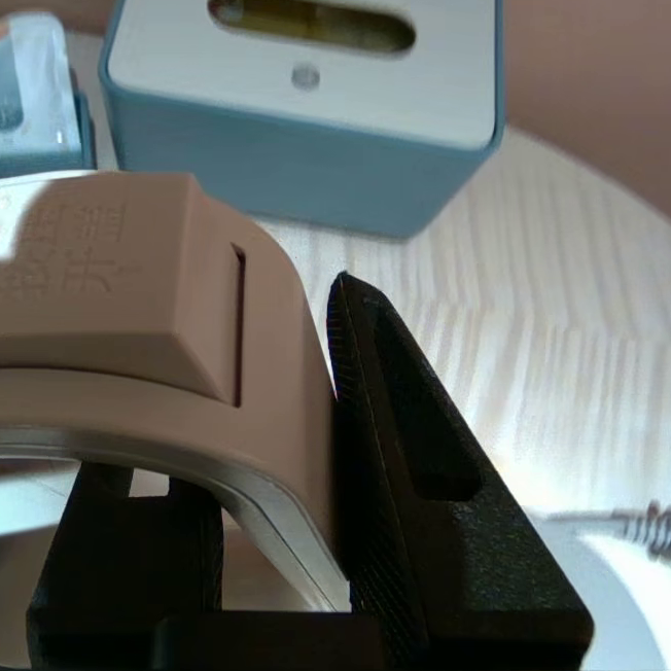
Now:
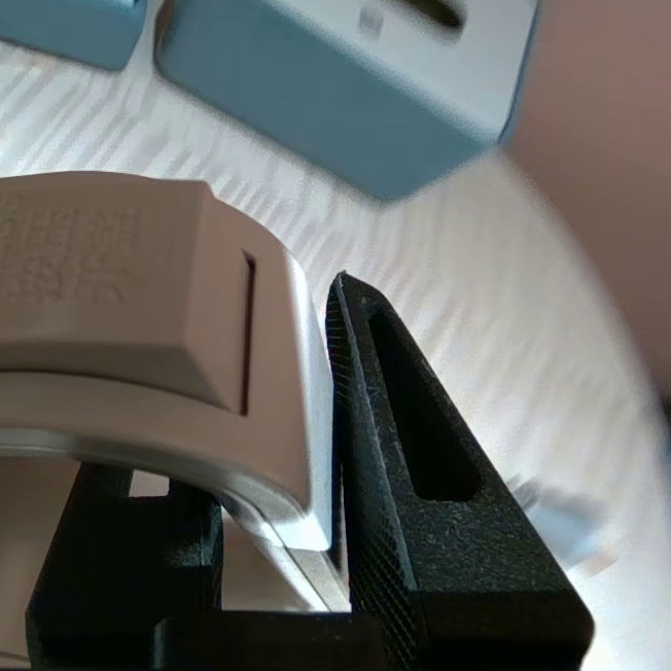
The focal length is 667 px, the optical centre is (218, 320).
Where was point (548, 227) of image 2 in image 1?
[609, 199]
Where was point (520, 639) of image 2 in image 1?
on the gripper
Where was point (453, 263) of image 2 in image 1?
[505, 279]
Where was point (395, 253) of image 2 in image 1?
[434, 289]
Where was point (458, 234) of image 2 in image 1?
[502, 243]
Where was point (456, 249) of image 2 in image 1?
[504, 261]
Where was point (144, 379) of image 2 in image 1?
on the gripper
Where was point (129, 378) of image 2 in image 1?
on the gripper
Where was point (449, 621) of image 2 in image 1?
on the gripper
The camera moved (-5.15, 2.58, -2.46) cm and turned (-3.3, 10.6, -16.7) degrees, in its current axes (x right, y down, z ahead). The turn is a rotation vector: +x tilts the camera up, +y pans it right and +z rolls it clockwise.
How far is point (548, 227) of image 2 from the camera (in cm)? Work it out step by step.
In image 1: (609, 199)
Lens distortion: small
Without the rotation = (609, 199) rotated by (3.3, -10.6, 16.7) degrees = (483, 263)
Shift in x = 483 - 548 = -65 px
Pixels from centre = 483 - 218 = 265 px
Depth = (focal length × move right - pixels from centre × move ahead) / shift = (667 × (-5.15) - 265 × (-2.46)) / (-65) = (-3435.05 - (-651.9)) / (-65) = -2783.15 / (-65) = 42.8 cm
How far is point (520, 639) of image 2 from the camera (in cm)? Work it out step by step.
In image 1: it moves with the camera, so can't triangulate
Estimated depth ≈ 6.4 cm
